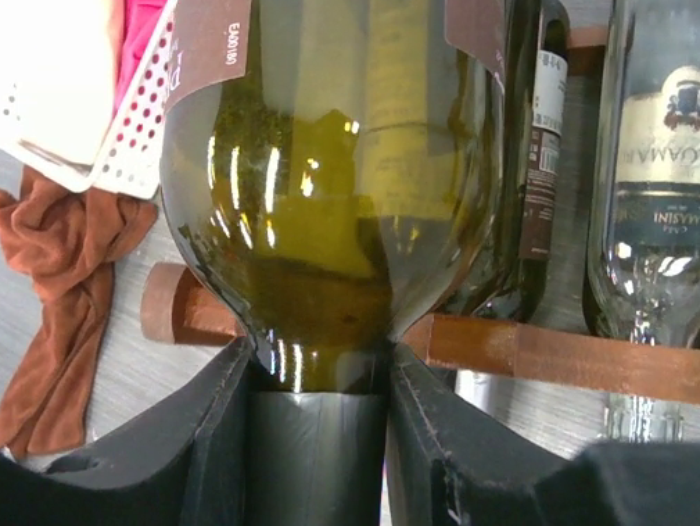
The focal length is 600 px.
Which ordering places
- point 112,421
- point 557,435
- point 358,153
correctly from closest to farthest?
point 358,153, point 557,435, point 112,421

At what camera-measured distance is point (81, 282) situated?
0.543m

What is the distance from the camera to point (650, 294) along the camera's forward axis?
0.796 feet

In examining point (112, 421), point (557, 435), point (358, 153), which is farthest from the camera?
point (112, 421)

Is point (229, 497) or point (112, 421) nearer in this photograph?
point (229, 497)

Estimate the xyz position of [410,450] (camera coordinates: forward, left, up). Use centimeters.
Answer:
(9.8, -1.0, -3.1)

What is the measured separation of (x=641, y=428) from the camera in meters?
0.247

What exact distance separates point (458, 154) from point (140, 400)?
510 mm

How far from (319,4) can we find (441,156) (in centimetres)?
3.4

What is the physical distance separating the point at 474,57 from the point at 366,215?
0.039 m

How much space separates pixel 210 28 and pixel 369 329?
2.49 inches

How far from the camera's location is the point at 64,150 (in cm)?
54.5

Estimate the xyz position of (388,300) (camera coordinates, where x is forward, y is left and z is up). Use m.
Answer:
(0.112, -0.007, -0.007)

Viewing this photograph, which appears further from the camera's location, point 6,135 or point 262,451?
point 6,135

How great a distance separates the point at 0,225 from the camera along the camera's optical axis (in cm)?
58.1

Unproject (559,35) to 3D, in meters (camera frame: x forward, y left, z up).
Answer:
(0.368, -0.126, 0.137)

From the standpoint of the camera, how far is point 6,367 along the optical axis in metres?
0.636

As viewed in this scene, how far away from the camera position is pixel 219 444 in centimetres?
9.2

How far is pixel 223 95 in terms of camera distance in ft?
0.354

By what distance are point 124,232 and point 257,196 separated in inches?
19.67

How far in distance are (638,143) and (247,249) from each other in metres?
0.194

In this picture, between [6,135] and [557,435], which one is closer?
[557,435]

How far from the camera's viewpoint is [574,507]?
0.135 feet
